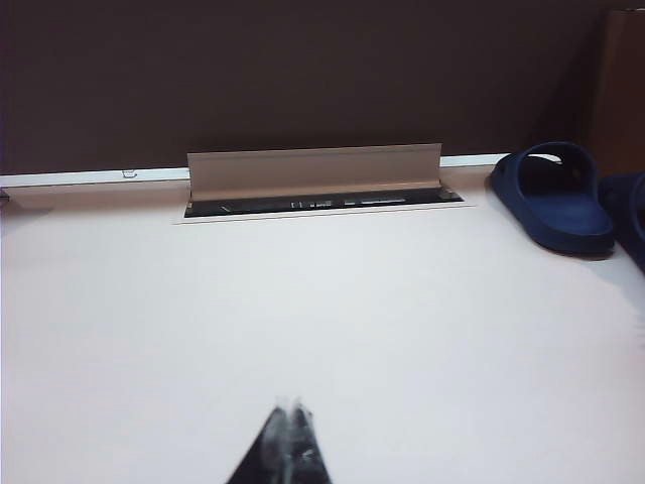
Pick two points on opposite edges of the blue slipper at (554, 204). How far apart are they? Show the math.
Actual size ≈ 10.0 cm
Edges: (516, 216), (597, 191)
Size in pixels = √((597 − 516)² + (216 − 191)²) = 85 px
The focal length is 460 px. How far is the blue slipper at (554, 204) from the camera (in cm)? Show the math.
Distance = focal length × actual size ÷ size in pixels = 460 × 10.0 ÷ 85 = 54.1 cm
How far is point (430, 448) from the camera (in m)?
0.281
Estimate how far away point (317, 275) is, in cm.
44.9
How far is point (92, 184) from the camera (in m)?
0.668
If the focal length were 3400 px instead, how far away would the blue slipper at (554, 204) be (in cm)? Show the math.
Distance = focal length × actual size ÷ size in pixels = 3400 × 10.0 ÷ 85 = 400.0 cm
